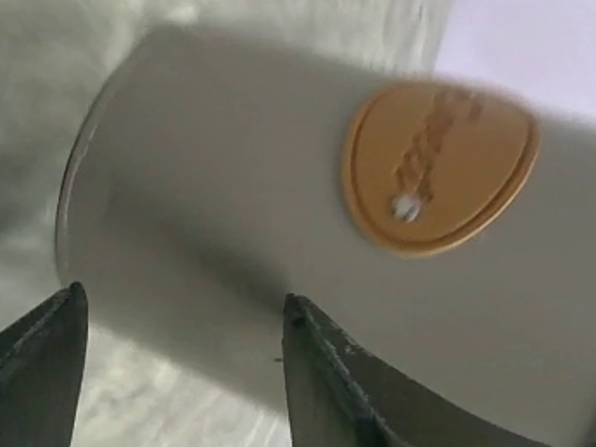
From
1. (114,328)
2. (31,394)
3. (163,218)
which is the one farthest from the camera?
(114,328)

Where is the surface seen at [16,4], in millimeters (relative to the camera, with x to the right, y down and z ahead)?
(-60, -47, 139)

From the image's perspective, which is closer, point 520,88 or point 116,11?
point 116,11

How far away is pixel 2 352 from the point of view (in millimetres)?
99

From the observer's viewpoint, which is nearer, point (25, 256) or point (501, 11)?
point (25, 256)

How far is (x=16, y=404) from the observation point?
9.4 centimetres

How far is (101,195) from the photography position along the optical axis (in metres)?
0.171

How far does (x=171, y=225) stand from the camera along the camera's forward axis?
0.165 meters

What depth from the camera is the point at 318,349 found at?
0.360ft

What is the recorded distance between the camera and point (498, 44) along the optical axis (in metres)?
0.563

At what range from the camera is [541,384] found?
0.139m

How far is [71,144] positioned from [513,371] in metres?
0.117

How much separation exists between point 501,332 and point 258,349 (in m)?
0.056

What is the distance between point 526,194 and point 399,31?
291mm

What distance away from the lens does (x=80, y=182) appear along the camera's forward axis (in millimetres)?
173

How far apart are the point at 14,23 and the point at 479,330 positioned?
0.118m

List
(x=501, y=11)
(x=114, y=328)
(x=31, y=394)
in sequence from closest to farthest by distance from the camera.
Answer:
(x=31, y=394), (x=114, y=328), (x=501, y=11)

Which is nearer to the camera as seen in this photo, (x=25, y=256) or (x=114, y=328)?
(x=25, y=256)

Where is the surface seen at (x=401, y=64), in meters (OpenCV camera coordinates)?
(0.065, -0.102, 0.446)

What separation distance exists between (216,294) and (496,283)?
6.3cm

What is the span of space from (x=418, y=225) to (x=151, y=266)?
0.220 feet

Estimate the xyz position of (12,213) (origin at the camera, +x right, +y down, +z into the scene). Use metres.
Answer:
(-0.070, -0.003, 0.159)

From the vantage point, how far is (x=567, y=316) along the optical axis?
0.139 metres
